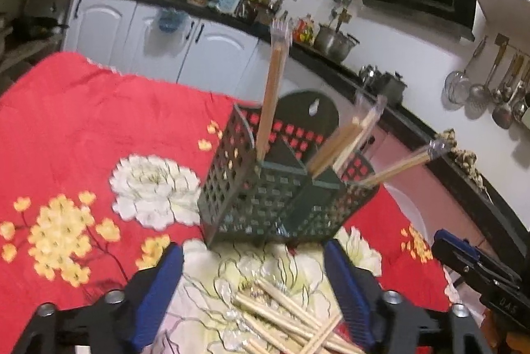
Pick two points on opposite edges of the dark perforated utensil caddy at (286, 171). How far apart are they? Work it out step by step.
True size ≈ 14.2 cm
Edges: (285, 118), (289, 243)
Size in the image = √((289 - 285)² + (243 - 118)²) = 125 px
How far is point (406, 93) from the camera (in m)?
1.101
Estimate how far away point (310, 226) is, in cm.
29.1
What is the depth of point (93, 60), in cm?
126.0
